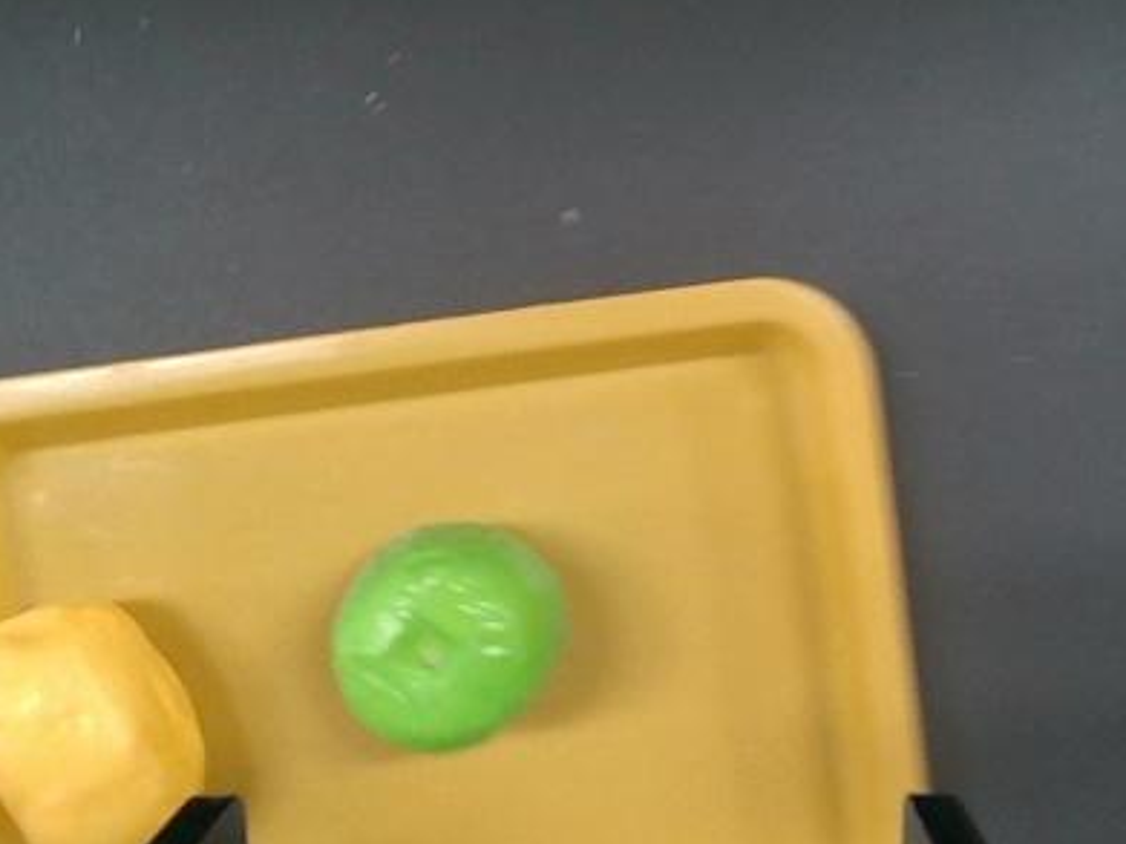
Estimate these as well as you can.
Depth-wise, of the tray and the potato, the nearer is the potato.
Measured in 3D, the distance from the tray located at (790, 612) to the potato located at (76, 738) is 238 millimetres.
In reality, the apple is 74 millimetres wide.
